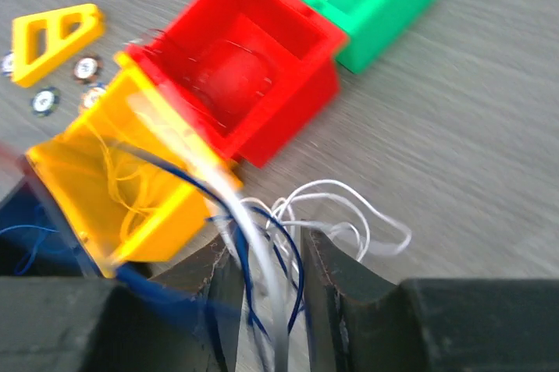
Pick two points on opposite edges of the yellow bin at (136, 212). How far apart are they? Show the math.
Physical size ≈ 11.9 cm
Edge pixels: (69, 223), (183, 119)
Size in the image = √((183 − 69)² + (223 − 119)²) = 154 px
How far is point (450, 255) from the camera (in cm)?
25.2
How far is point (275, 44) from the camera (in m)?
0.33
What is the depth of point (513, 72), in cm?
26.9
